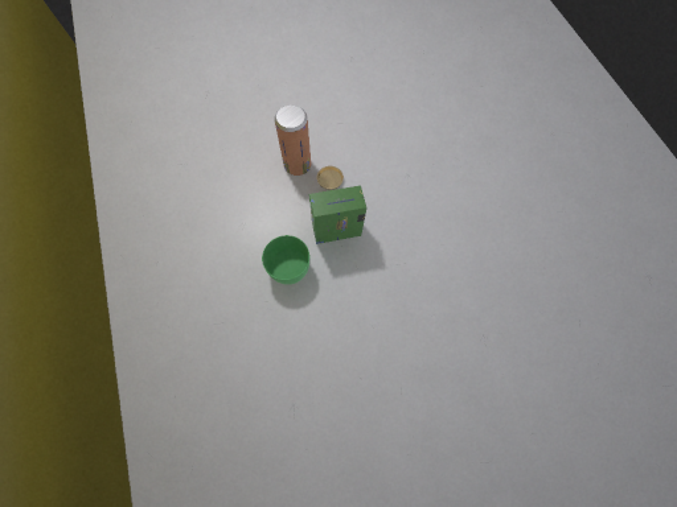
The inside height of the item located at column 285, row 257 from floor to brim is 2 inches.
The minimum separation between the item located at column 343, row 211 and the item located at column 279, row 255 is 1 inch.
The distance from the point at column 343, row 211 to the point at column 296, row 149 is 6 inches.
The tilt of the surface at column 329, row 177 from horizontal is 1°.
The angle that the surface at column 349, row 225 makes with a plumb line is 0°.
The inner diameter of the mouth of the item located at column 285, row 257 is 3 inches.
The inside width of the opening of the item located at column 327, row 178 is 2 inches.
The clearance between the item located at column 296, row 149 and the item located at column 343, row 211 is 4 inches.
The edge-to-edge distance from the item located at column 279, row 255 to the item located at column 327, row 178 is 5 inches.
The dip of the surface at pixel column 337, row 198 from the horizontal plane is 0°.
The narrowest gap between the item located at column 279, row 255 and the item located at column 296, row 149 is 6 inches.
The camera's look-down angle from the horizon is 69°.
